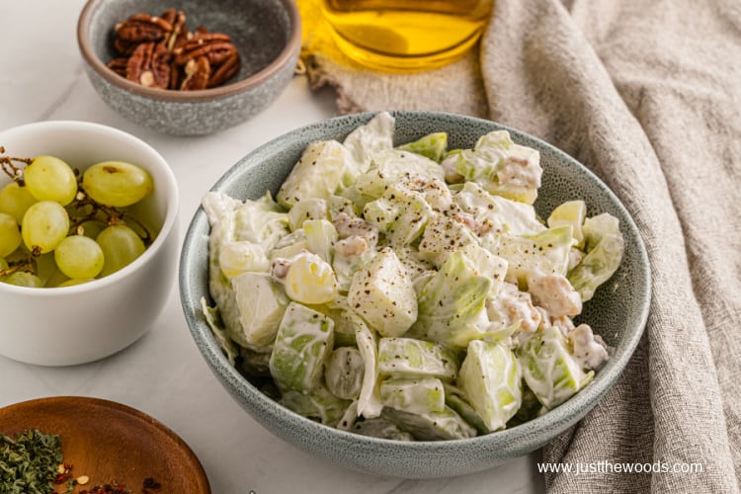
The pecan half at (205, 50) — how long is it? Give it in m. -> 0.030
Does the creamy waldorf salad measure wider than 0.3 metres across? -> no
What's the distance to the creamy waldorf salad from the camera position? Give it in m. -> 0.468
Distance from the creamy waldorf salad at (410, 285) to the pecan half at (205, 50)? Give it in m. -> 0.219
